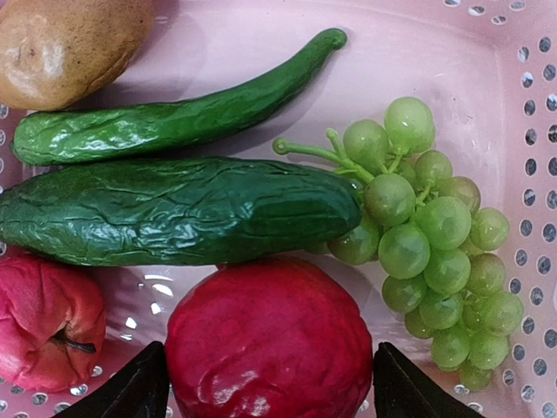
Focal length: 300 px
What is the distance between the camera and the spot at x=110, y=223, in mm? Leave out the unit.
88

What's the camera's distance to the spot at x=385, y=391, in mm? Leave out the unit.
79

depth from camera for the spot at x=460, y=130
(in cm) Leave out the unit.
12.4

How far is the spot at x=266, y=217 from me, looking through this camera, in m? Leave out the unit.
0.085

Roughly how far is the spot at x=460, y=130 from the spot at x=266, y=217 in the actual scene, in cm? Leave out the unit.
11.1

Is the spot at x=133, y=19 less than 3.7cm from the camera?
No.

